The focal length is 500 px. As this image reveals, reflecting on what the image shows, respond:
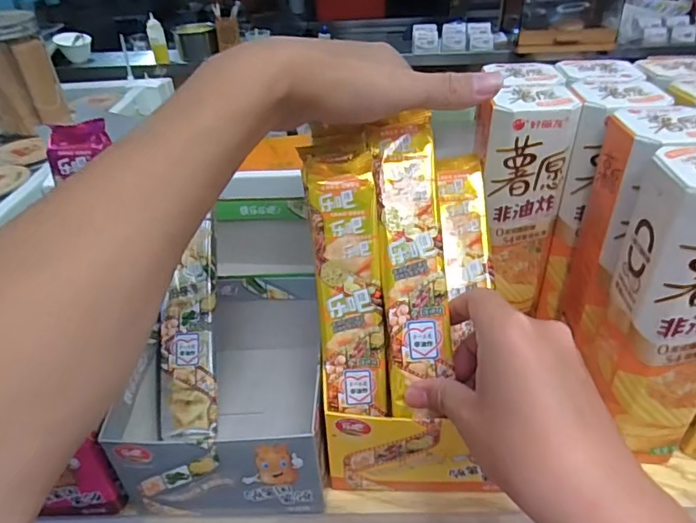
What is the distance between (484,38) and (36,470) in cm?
236.0

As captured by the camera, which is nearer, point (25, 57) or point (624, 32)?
point (25, 57)

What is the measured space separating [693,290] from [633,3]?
2509 millimetres

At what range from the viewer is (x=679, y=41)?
2122mm

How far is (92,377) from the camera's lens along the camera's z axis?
20.5 cm

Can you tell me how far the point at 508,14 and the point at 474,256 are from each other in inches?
89.86

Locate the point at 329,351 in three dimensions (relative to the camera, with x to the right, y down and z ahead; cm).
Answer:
(-1.2, 5.8, 32.8)

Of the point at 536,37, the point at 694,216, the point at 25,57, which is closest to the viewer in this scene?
the point at 694,216

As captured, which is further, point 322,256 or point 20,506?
point 322,256

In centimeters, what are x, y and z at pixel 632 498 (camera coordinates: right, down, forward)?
(11.3, 9.4, 20.0)

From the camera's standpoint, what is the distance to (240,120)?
9.62 inches

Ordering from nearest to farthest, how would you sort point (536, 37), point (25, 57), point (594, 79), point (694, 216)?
point (694, 216)
point (594, 79)
point (25, 57)
point (536, 37)

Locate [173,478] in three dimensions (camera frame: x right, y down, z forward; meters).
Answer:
(-0.108, 0.134, 0.310)

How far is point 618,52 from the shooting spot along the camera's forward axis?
6.988ft

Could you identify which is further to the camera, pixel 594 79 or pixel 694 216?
pixel 594 79

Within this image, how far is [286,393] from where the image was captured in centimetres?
41.7

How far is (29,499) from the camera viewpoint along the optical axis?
0.641 feet

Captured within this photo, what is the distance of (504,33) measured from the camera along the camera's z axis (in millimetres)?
2214

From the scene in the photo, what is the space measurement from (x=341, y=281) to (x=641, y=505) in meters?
0.189

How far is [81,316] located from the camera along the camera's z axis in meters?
0.195

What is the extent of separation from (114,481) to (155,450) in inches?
2.08

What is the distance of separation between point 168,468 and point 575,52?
7.528 feet

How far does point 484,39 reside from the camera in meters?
2.180
